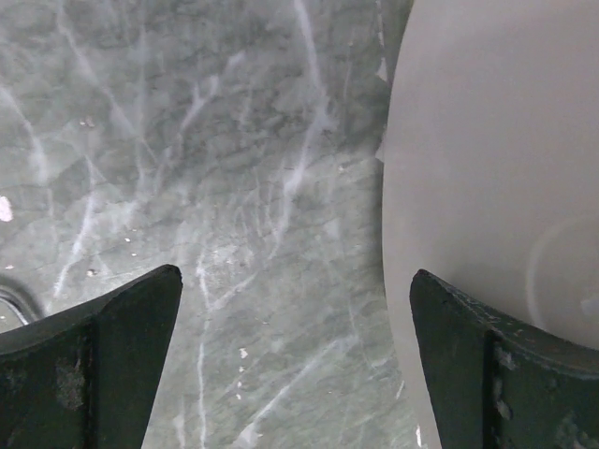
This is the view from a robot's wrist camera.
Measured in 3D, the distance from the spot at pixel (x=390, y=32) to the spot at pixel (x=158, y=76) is 0.106 m.
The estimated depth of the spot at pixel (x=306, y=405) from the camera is 0.251 m.
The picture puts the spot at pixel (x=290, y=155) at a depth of 0.194 m.
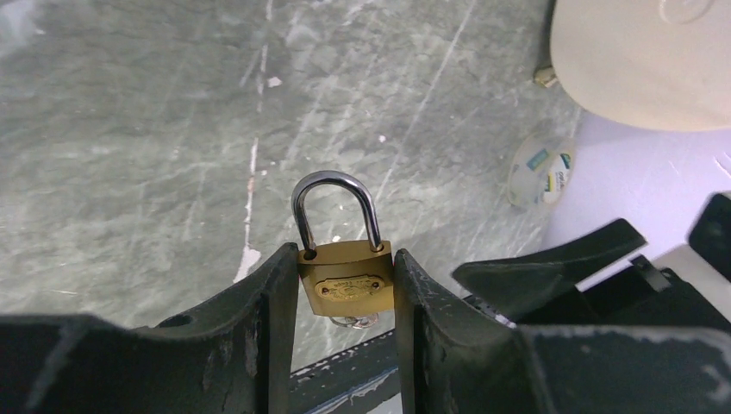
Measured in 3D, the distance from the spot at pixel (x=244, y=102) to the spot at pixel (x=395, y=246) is 0.218 m.
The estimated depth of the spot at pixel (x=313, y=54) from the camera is 0.250 m.
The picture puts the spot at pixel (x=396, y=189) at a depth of 0.358 m.
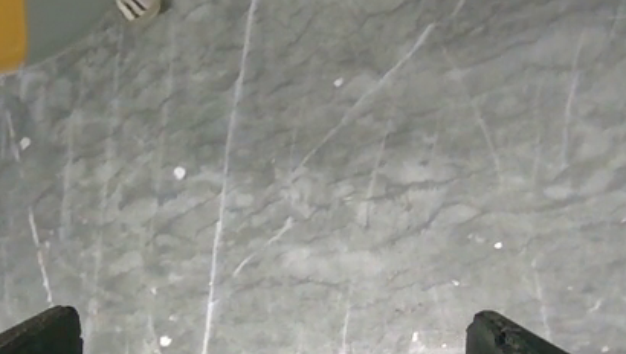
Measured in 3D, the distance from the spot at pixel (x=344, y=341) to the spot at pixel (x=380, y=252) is 0.048 m.
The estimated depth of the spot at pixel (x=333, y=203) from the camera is 0.299 m.
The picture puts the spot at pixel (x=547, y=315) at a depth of 0.262 m.
